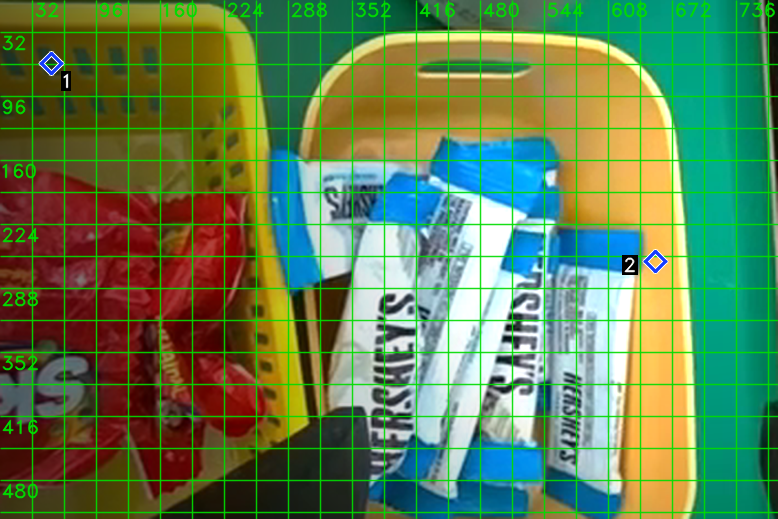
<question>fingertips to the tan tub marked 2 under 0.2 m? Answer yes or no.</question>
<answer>Yes.</answer>
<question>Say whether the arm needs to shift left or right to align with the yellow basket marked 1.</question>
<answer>The yellow basket marked 1 lies to the gripper's left.</answer>
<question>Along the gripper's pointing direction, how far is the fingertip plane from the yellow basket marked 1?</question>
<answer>Only counting the approach direction, the yellow basket marked 1 is forward of the fingertip plane by 0.073 m.</answer>
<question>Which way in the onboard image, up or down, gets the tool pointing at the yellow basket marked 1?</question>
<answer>To face the yellow basket marked 1 head-on, the arm should shift in its camera frame up.</answer>
